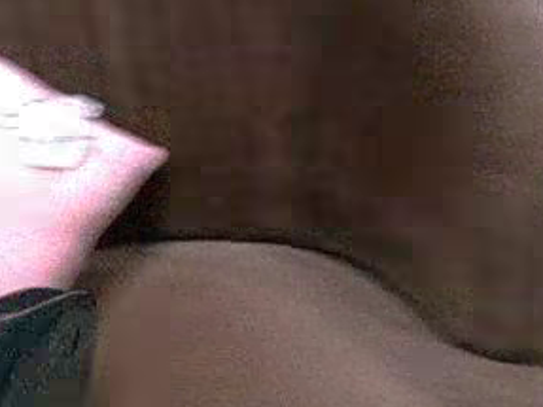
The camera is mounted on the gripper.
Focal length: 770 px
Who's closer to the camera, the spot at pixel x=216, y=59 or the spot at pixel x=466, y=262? the spot at pixel x=466, y=262
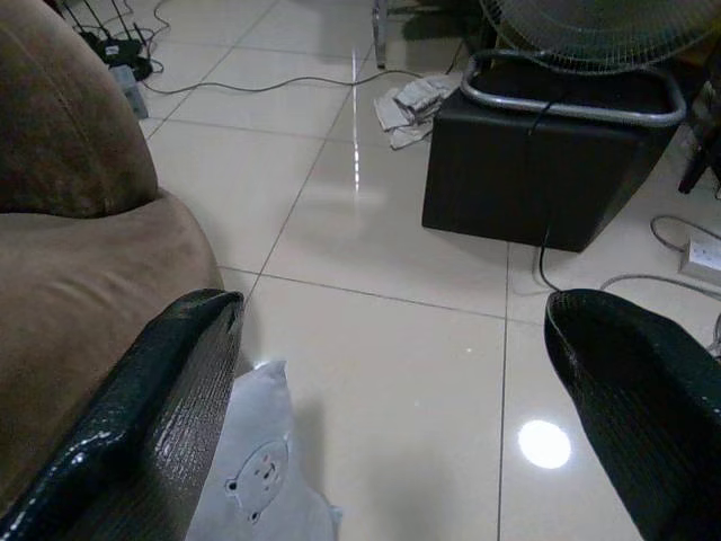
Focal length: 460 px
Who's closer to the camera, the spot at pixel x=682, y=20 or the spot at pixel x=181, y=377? the spot at pixel x=181, y=377
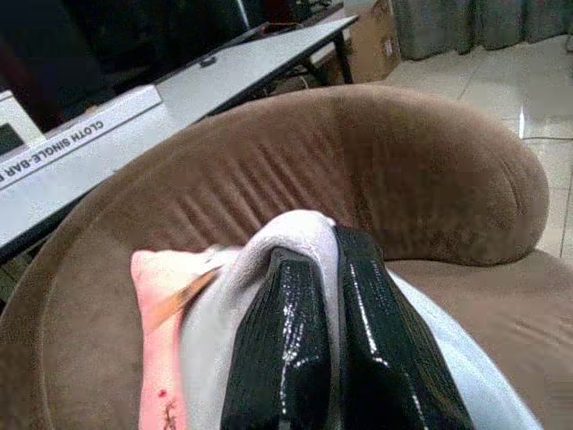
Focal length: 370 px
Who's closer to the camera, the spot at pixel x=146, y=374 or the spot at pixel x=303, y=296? the spot at pixel x=303, y=296
